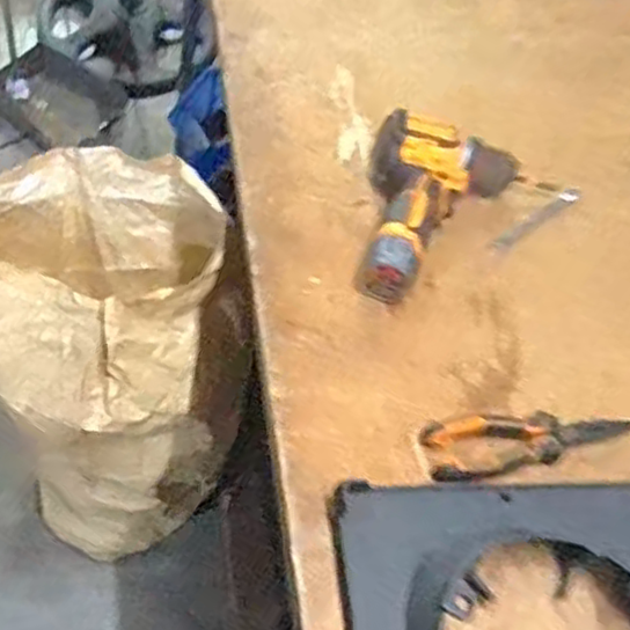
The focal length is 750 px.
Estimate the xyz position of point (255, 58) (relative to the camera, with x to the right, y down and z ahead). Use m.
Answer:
(-0.075, -0.281, 0.912)

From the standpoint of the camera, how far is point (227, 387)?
988mm

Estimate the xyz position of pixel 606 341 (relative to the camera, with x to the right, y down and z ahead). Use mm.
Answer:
(275, 33, 803)

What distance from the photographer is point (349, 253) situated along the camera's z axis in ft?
2.612

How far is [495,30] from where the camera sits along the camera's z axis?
40.49 inches

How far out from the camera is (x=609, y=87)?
1.001 meters

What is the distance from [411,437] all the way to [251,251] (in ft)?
0.806

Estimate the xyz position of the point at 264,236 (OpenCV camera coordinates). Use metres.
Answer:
(-0.055, -0.074, 0.788)

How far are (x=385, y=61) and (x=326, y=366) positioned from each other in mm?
424

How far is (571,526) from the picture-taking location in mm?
653

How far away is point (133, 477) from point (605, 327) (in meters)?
0.613

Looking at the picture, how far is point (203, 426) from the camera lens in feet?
3.266

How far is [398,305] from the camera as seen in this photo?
767mm

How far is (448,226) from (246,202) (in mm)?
210

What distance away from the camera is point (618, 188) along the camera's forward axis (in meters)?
0.917

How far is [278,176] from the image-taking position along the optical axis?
0.828 meters

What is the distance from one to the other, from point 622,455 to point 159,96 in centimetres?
163.8

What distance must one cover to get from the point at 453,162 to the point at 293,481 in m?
0.378
